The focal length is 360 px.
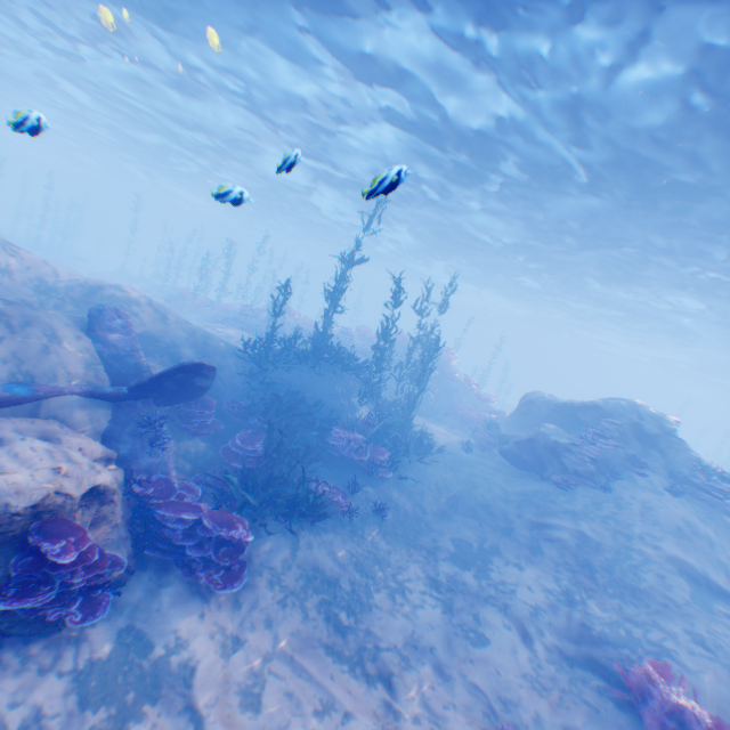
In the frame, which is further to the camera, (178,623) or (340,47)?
(340,47)

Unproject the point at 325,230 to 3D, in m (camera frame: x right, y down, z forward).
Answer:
(-4.68, -15.94, 43.41)

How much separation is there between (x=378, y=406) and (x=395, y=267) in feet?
126

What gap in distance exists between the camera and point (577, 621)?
8.07 meters

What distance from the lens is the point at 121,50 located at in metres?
18.0

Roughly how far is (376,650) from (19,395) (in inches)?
319

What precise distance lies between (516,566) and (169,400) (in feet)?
32.2

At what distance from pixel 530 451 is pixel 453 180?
1417cm

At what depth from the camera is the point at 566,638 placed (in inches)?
303

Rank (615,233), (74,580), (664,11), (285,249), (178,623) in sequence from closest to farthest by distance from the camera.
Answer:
(74,580) < (178,623) < (664,11) < (615,233) < (285,249)

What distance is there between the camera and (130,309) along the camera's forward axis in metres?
11.4

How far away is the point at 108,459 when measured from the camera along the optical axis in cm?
714

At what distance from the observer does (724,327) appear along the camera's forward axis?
1082 inches

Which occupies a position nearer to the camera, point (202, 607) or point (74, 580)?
point (74, 580)

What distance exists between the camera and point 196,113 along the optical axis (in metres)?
22.3

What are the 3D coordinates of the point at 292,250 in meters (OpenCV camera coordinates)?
(-14.54, -23.01, 73.25)

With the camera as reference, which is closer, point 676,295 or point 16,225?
point 676,295

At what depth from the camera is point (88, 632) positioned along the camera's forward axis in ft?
17.8

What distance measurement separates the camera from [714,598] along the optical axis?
8.77 m

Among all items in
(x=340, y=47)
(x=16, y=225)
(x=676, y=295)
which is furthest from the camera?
(x=16, y=225)

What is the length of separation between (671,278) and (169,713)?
94.8ft

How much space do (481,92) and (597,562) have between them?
14690 mm

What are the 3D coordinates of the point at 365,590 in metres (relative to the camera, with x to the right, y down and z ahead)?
(0.01, 4.99, 8.08)
